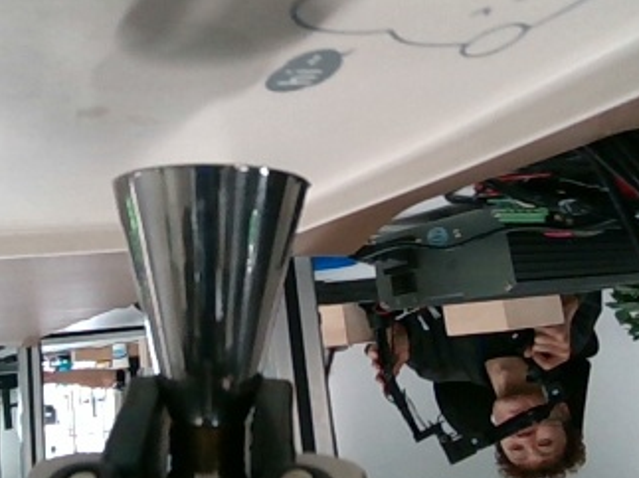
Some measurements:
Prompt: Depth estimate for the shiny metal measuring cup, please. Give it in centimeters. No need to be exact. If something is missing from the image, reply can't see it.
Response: 14 cm.

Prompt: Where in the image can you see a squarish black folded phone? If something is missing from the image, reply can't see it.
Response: can't see it

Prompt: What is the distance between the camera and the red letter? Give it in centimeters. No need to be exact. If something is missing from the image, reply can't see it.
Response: can't see it

